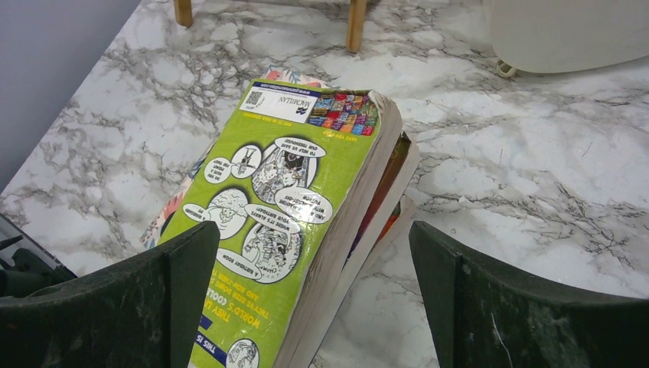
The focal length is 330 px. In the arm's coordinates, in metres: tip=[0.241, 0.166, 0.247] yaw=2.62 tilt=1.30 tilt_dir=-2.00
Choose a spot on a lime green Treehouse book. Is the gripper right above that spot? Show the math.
Lime green Treehouse book: at (278, 172)
Where the gripper would land: (342, 252)
Gap right in the picture: about -0.040 m
Gap up in the picture: about 0.054 m
Picture right, in the arm's axes = (cos(yaw), sin(yaw)) = (cos(2.62), sin(2.62)) = (-0.867, 0.498)
Picture up, in the arm's axes = (-sin(yaw), cos(yaw)) = (-0.498, -0.867)
Move = gap right * picture right + gap up * picture up = -0.040 * (-0.867, 0.498) + 0.054 * (-0.498, -0.867) = (0.008, -0.067) m
Target = tip + move = (0.241, 0.166) + (0.008, -0.067) = (0.249, 0.099) m
Length of the move = sqrt(0.008^2 + (-0.067)^2) = 0.067 m
Lined up (within 0.02 m)? 0.067 >= 0.02, so no
